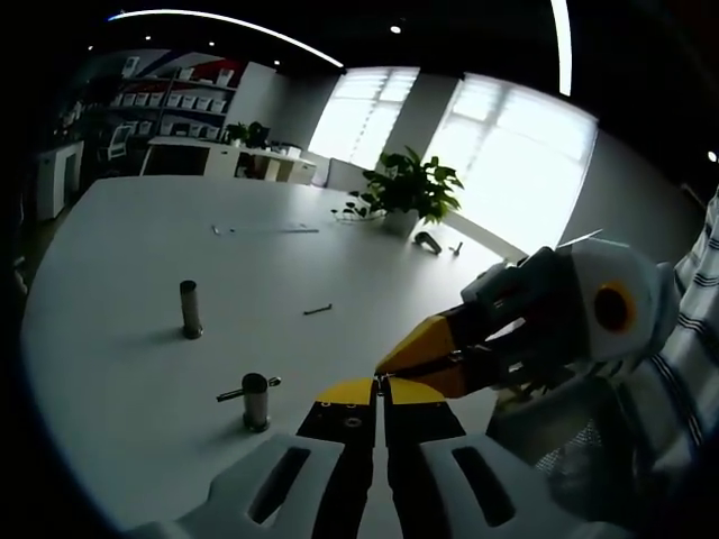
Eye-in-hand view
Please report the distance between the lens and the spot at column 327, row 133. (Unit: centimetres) 354.9 centimetres
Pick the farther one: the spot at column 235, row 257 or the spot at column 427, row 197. The spot at column 427, row 197
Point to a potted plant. column 410, row 185
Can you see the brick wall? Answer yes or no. No
